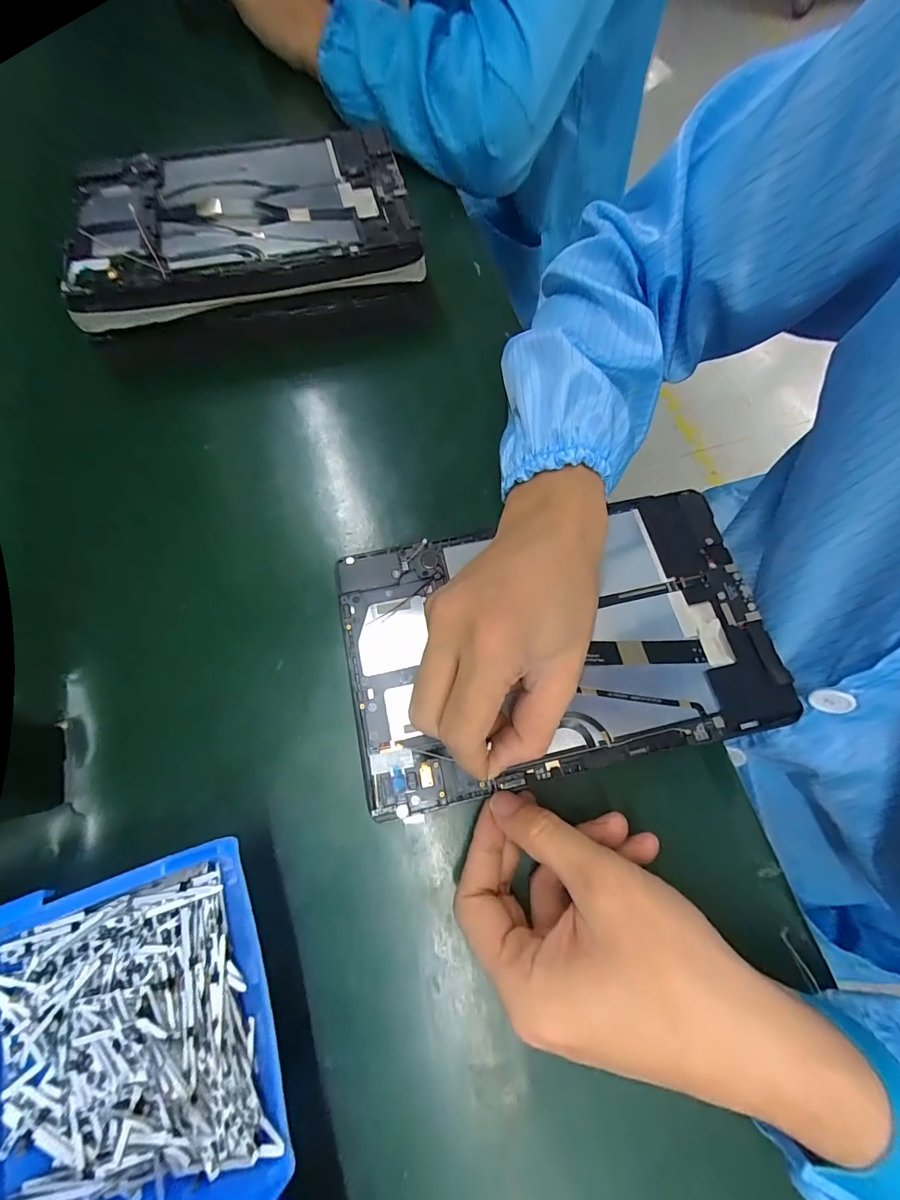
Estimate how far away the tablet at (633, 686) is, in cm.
25.5
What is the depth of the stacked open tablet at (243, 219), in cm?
33.6
